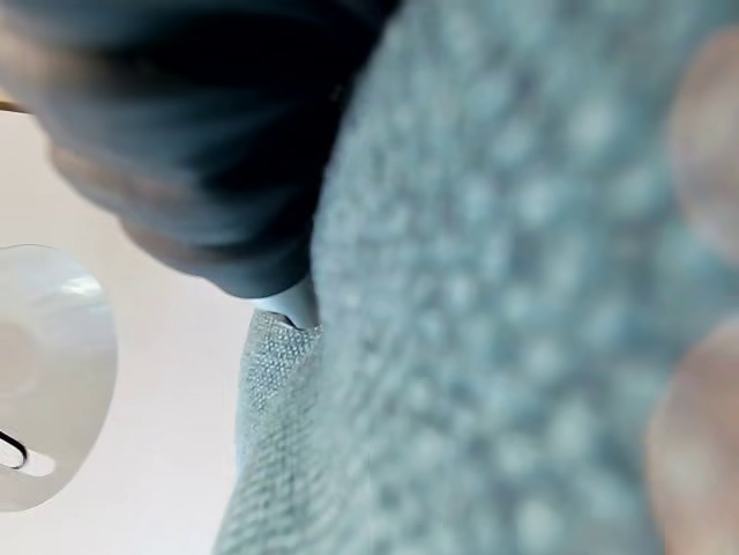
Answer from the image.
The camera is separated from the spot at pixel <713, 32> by 45 millimetres.
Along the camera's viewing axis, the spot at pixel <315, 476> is 65 millimetres out.
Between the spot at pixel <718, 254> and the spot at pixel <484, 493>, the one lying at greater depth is the spot at pixel <484, 493>.
